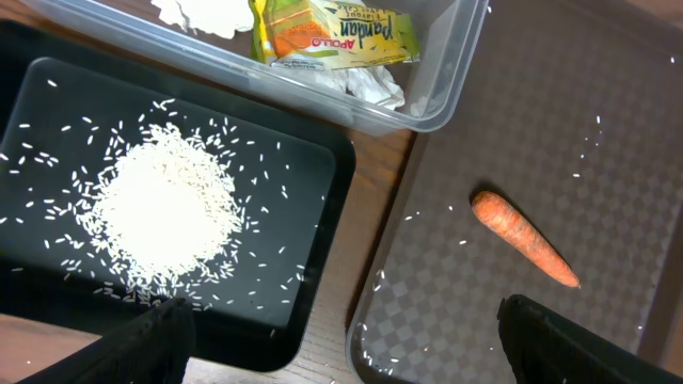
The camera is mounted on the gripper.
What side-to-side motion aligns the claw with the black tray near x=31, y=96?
24.0 centimeters left
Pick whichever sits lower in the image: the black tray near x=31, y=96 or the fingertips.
the fingertips
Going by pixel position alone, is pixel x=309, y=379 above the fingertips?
no
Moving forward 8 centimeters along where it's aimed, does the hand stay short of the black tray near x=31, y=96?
yes
